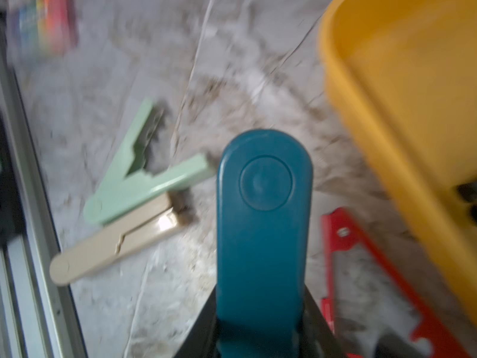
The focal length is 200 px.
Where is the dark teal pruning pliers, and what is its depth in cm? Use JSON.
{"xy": [263, 223], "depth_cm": 6.6}
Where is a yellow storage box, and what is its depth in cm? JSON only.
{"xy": [427, 93], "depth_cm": 20.7}
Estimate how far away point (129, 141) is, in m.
0.227
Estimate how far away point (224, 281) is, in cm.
6.9
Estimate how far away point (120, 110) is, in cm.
26.5
